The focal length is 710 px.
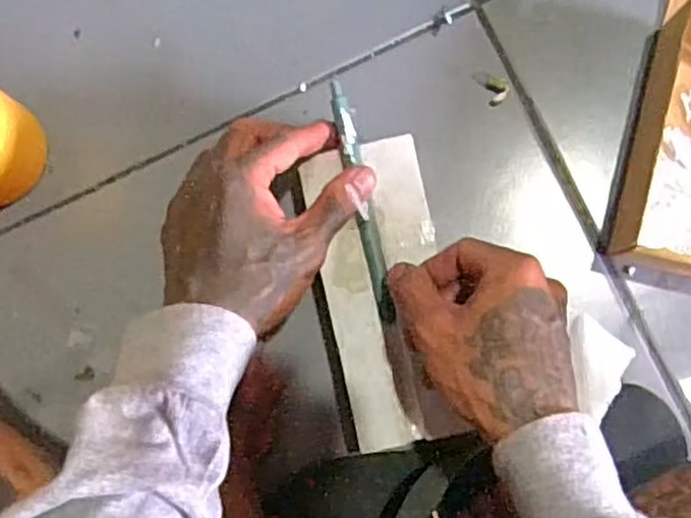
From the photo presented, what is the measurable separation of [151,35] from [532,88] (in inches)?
10.18

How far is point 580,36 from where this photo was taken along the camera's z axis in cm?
45.9

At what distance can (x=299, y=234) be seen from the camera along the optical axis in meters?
0.38

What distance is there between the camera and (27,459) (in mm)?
341

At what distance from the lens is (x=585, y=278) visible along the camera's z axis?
1.483 feet

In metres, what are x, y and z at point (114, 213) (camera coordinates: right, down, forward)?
(-0.155, -0.031, 0.482)

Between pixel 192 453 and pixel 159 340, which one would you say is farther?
pixel 159 340

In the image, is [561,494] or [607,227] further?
[607,227]

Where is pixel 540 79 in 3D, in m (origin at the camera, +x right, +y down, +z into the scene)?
(0.128, -0.118, 0.463)

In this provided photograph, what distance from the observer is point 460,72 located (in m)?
0.47

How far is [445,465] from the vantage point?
0.43m

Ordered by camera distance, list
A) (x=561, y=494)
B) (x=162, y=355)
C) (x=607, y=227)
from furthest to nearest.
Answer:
(x=607, y=227), (x=162, y=355), (x=561, y=494)

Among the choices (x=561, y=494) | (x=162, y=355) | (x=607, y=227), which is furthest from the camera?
(x=607, y=227)

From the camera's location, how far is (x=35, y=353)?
0.47 m

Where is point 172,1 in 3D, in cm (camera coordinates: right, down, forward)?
(-11.6, -17.3, 48.2)

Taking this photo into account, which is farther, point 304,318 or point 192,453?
point 304,318

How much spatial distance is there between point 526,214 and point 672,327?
11.5 centimetres

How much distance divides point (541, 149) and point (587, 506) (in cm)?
25.0

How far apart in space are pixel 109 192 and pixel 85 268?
53 mm

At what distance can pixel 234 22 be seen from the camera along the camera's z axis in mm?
482

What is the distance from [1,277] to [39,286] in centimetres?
2.7

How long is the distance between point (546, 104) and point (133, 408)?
1.038 ft

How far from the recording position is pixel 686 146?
0.45 meters
